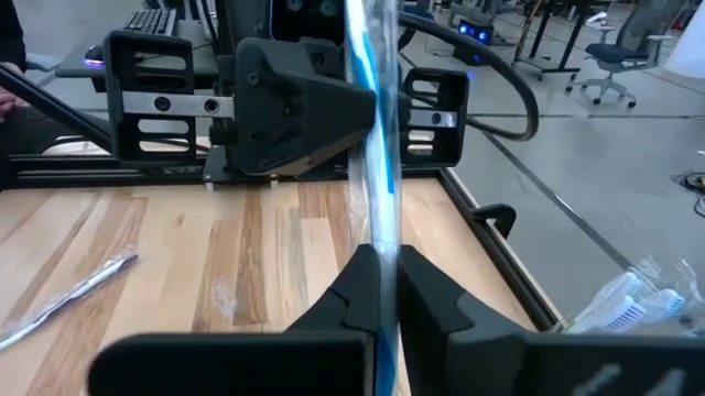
What's the camera depth reading for the blue-striped wrapper at (375, 143), in m? Roughly is fine. -> The range from the camera to the blue-striped wrapper at (375, 143) is 0.1 m.
Report the depth value at the point at (588, 243). Measure in m. Roughly is fine. -> The point at (588, 243) appears at a camera distance of 1.9 m.
What's the extra depth of the point at (572, 55) beyond the point at (542, 200), in m? Roughly is fine. -> Along the optical axis, the point at (572, 55) lies beyond the point at (542, 200) by 2.4 m.
